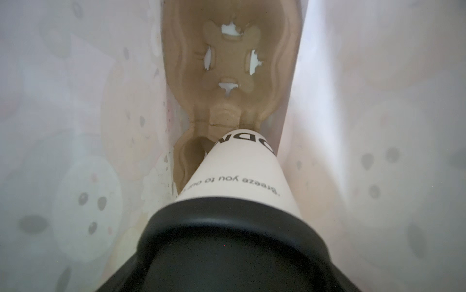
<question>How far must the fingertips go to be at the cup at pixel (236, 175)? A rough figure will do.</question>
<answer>2 in away.</answer>
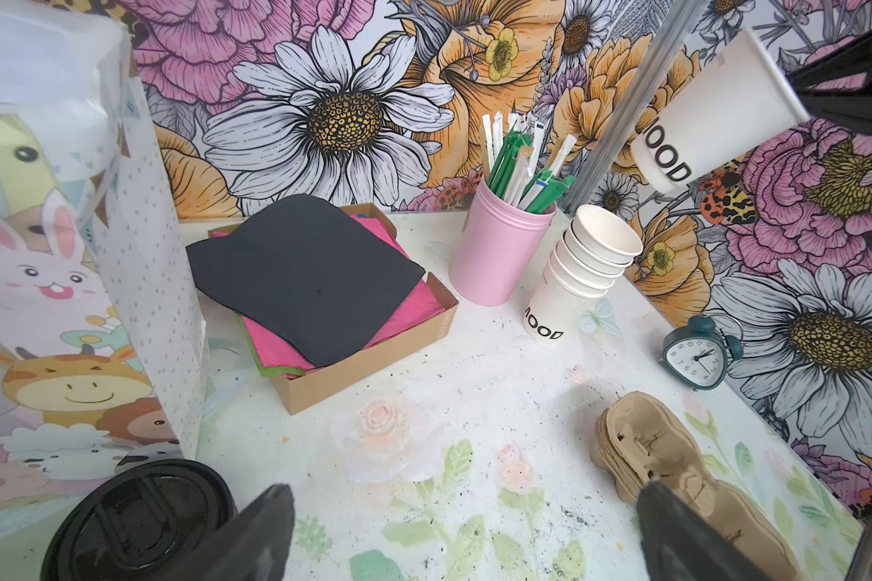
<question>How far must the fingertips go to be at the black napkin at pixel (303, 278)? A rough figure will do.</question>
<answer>13 in away.</answer>
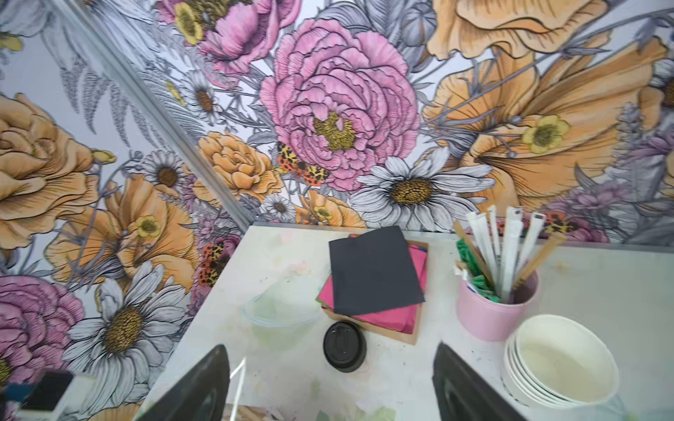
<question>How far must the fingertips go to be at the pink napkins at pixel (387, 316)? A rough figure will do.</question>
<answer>17 in away.</answer>
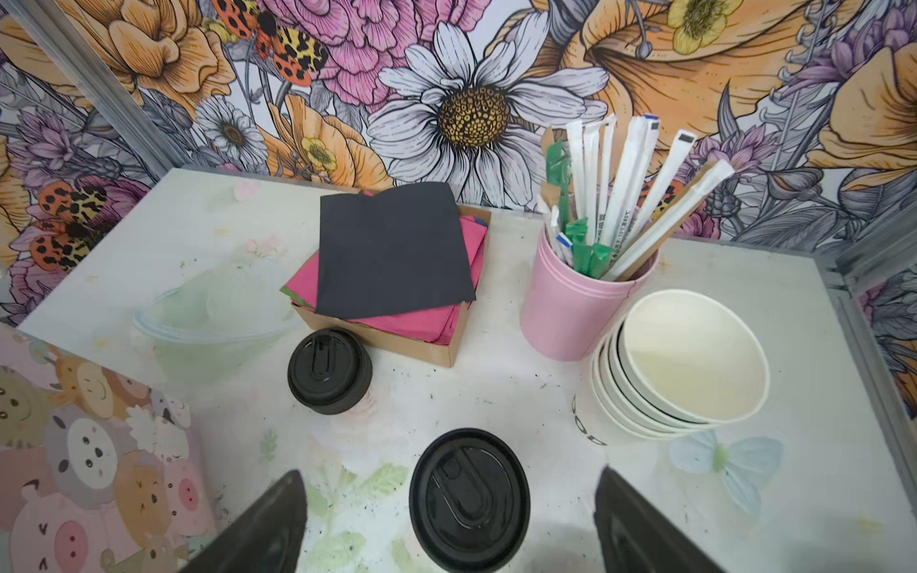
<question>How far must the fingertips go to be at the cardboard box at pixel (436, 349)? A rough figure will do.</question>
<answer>11 in away.</answer>
